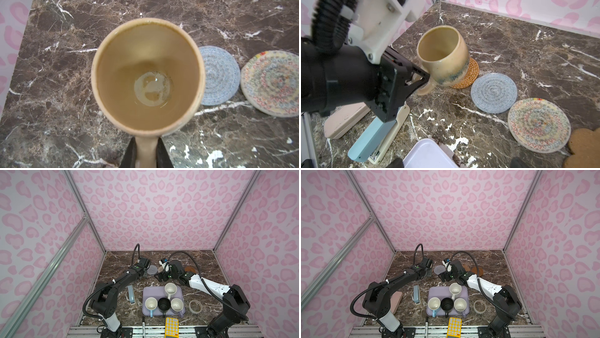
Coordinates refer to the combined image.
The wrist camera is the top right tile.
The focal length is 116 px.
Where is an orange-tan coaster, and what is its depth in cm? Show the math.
Pixel: (472, 73)
Endpoints: (459, 88), (477, 62)
Apparent size = sqrt((477 - 459)^2 + (88 - 62)^2) = 32 px
Actual size ≈ 9.1 cm
Distance from the camera = focal length * actual size / apparent size = 116 * 9.1 / 32 = 33.0 cm
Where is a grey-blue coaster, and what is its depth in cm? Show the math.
Pixel: (493, 92)
Endpoints: (471, 97), (516, 89)
Apparent size = sqrt((516 - 471)^2 + (97 - 89)^2) = 46 px
Actual size ≈ 10.8 cm
Distance from the camera = focal length * actual size / apparent size = 116 * 10.8 / 46 = 27.2 cm
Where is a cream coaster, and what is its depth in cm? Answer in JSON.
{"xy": [539, 125], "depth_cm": 22.9}
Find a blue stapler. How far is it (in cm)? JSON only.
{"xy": [376, 137], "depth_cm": 26.4}
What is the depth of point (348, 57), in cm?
10.4
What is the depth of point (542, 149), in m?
0.211
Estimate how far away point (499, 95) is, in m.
0.276
